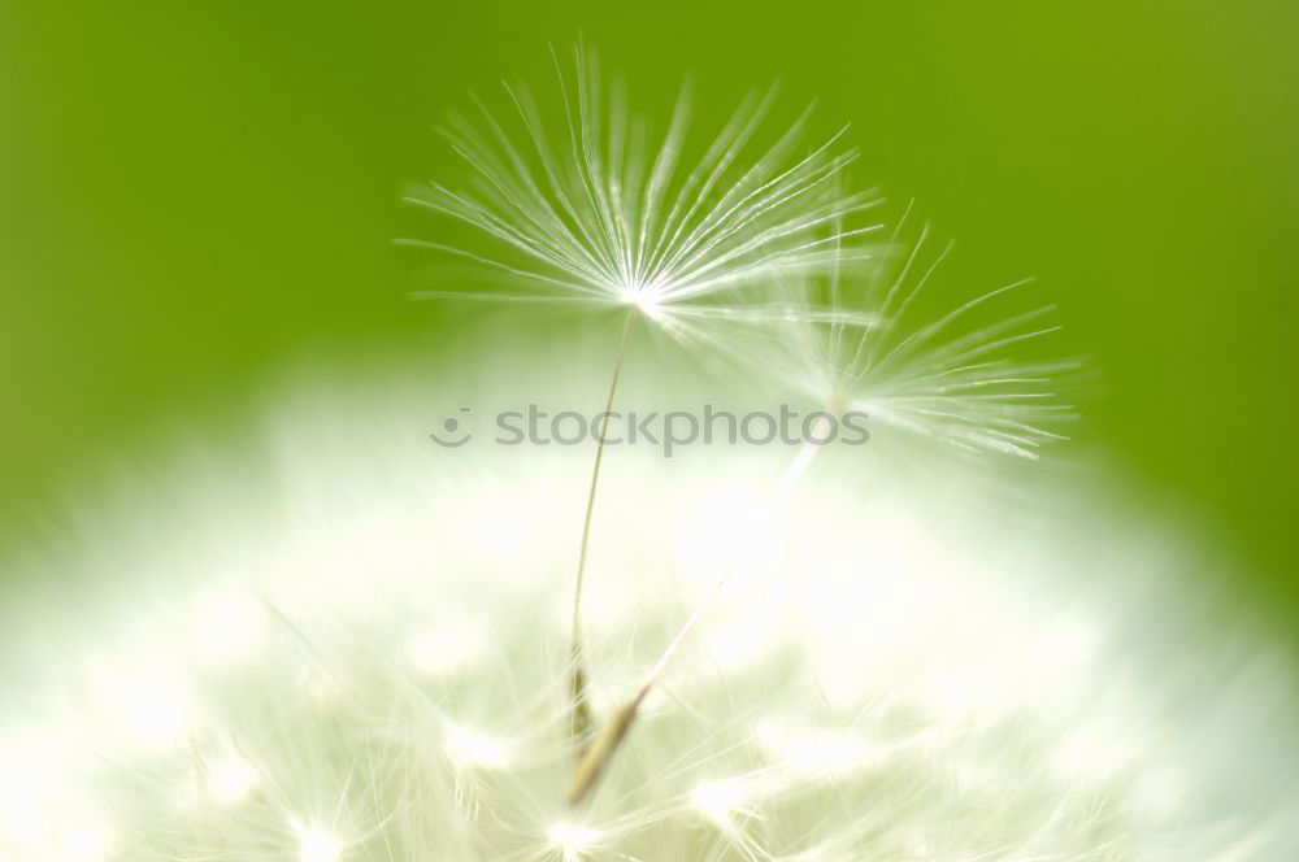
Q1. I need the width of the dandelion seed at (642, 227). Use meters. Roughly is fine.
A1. 0.01 meters.

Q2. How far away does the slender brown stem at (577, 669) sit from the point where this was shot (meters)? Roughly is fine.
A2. 0.05 meters.

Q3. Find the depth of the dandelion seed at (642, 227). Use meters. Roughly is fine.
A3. 0.06 meters.

